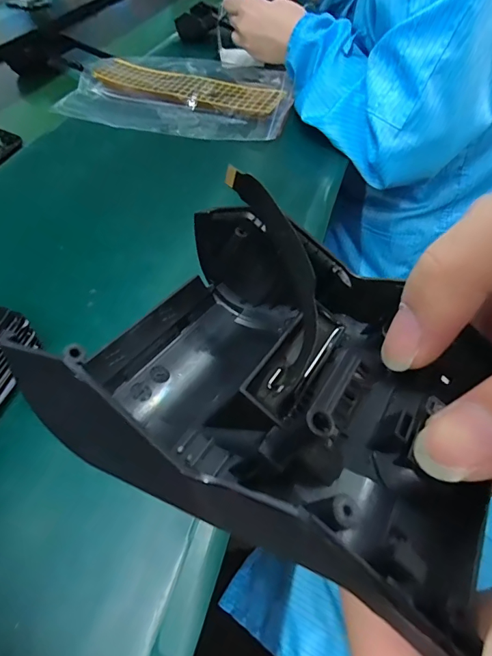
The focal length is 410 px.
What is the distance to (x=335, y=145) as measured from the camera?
45.9cm

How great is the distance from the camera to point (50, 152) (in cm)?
47.6

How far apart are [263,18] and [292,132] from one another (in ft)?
0.530

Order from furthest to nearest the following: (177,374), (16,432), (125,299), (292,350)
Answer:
(125,299), (16,432), (177,374), (292,350)

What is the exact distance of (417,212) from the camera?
575mm

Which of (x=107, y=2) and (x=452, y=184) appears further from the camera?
(x=107, y=2)

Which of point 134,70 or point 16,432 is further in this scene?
point 134,70

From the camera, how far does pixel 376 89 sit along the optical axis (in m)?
0.415

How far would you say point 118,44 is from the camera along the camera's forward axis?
0.790 m

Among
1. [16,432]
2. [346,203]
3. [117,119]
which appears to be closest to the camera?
[16,432]

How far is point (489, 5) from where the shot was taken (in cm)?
35.9

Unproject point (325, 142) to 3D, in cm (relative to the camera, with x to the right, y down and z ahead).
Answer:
(9.2, -21.4, 46.8)

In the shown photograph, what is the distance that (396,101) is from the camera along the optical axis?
1.314ft

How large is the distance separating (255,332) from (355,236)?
22.83 inches

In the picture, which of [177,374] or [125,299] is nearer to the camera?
[177,374]

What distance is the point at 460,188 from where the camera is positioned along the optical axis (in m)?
0.528

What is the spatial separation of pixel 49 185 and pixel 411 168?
0.392 meters

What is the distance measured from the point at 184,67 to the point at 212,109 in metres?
0.142

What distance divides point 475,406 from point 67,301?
309mm

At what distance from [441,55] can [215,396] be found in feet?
1.362

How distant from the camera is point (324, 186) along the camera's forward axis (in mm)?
441

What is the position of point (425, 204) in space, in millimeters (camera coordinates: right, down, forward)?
(249, -171, 563)

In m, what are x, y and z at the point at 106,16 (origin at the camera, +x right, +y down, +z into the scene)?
(-0.335, -0.752, 0.977)
